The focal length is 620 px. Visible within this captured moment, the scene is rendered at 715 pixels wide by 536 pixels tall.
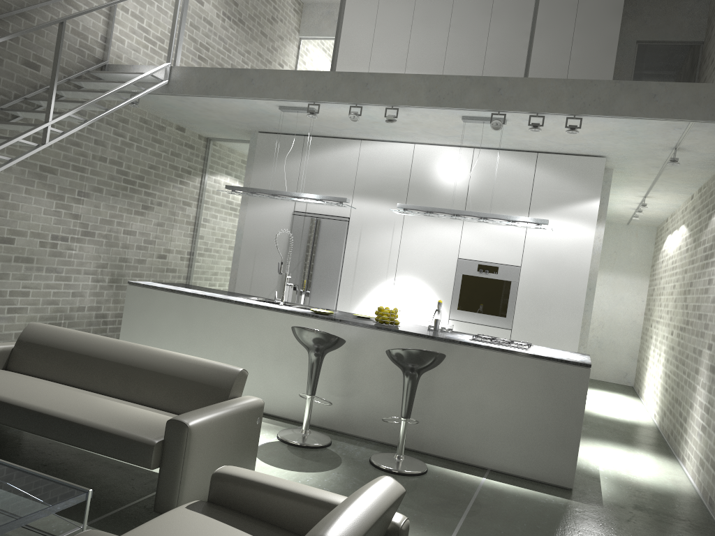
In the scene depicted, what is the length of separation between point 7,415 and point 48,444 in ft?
2.16

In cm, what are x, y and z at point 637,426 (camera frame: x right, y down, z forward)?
(347, 197, 768)

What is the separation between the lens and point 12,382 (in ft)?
12.8

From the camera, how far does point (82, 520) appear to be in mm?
3096

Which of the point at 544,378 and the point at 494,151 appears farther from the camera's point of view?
the point at 494,151

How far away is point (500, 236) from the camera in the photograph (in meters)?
6.87

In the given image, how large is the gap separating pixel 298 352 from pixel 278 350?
0.20 m

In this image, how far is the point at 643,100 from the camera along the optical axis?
505 cm

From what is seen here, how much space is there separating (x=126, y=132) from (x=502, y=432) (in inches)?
217

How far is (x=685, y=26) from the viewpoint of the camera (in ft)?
29.5

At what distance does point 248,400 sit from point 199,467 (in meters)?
0.59

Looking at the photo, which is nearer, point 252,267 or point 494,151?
point 494,151

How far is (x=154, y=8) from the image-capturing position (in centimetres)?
760

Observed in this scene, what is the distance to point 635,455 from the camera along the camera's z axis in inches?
243

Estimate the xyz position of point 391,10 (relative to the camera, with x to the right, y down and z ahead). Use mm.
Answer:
(530, -4039, 9695)

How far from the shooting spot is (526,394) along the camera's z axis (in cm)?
487

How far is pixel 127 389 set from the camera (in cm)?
403

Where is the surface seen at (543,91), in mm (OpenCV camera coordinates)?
(1600, -1516, 5324)

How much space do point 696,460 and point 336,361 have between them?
329 cm

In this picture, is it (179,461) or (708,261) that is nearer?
(179,461)

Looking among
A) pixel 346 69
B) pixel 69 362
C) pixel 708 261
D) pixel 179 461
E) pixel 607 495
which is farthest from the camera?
pixel 346 69

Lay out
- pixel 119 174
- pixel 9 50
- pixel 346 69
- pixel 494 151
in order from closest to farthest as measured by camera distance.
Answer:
1. pixel 9 50
2. pixel 494 151
3. pixel 119 174
4. pixel 346 69

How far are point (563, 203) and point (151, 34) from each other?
17.4 feet
